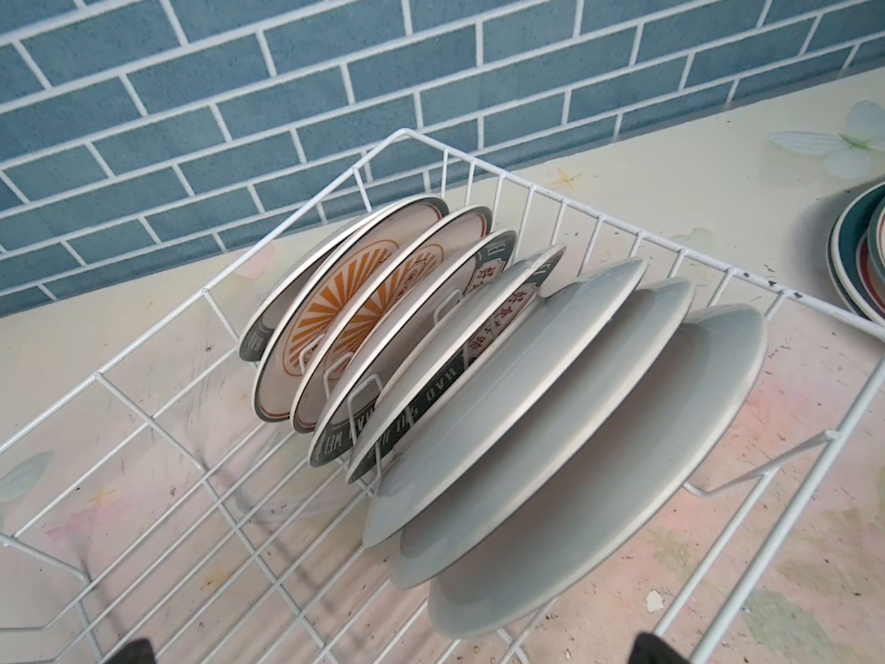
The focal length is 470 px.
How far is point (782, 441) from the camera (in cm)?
31.7
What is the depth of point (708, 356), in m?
0.163
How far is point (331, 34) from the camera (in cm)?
41.0
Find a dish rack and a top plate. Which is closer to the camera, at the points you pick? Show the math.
Dish rack: at (253, 588), depth ≈ 33.3 cm
Top plate: at (403, 220), depth ≈ 26.4 cm
Compare the depths: 26.4 < 33.3
Answer: top plate
